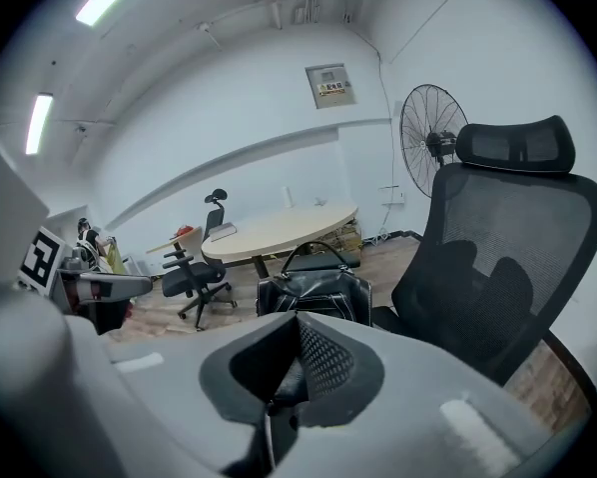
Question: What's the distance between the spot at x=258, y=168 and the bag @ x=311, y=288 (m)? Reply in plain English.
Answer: Measured point to point, the spot at x=258, y=168 and the bag @ x=311, y=288 are 1.68 m apart.

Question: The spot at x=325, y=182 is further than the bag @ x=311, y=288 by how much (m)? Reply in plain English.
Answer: Along the optical axis, the spot at x=325, y=182 is offset behind the bag @ x=311, y=288 by 1.35 m.

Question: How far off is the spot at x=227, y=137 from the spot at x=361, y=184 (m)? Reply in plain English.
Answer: Measured point to point, the spot at x=361, y=184 and the spot at x=227, y=137 are 1.57 m apart.

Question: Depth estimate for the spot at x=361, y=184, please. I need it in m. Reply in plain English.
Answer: The spot at x=361, y=184 sits 1.56 m from the camera.

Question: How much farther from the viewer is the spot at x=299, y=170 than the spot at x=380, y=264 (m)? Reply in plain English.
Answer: In this image, the spot at x=299, y=170 is behind the spot at x=380, y=264 by roughly 0.21 m.

